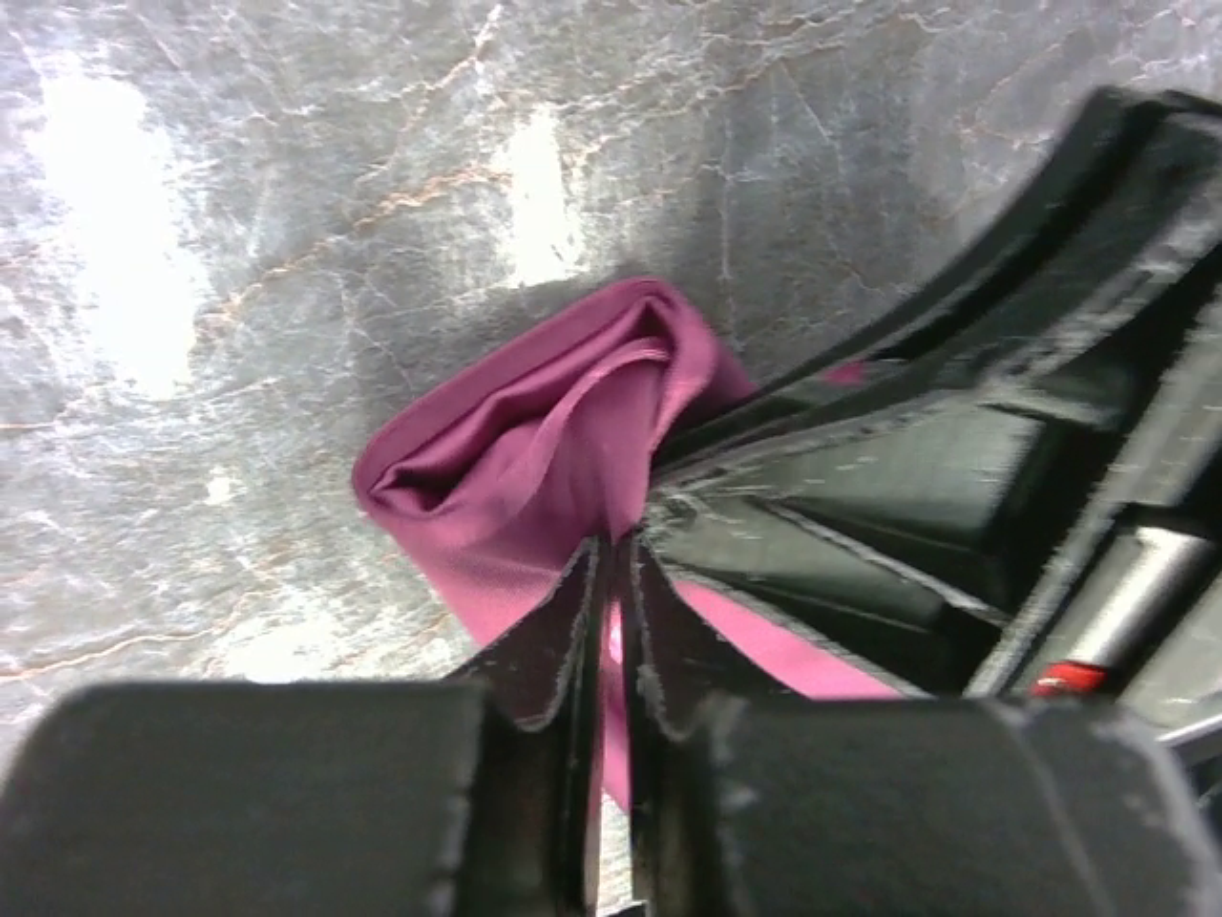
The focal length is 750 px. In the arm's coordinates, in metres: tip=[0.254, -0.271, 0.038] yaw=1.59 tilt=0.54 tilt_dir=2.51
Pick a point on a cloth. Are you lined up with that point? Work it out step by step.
Cloth: pixel (520, 459)
Spot straight below the gripper: (571, 488)
Offset right in the picture ≈ -0.016 m
Offset up in the picture ≈ 0.020 m
Picture right, in the arm's axes = (cos(yaw), sin(yaw)) = (cos(1.59), sin(1.59)) = (-0.019, 1.000)
Picture up, in the arm's axes = (-sin(yaw), cos(yaw)) = (-1.000, -0.019)
Move = offset right * picture right + offset up * picture up = -0.016 * (-0.019, 1.000) + 0.020 * (-1.000, -0.019) = (-0.020, -0.016) m
New position = tip + move = (0.254, -0.271) + (-0.020, -0.016) = (0.234, -0.287) m
Length of the move = sqrt((-0.020)^2 + (-0.016)^2) = 0.026 m
Lined up (within 0.02 m)? 0.026 >= 0.02, so no
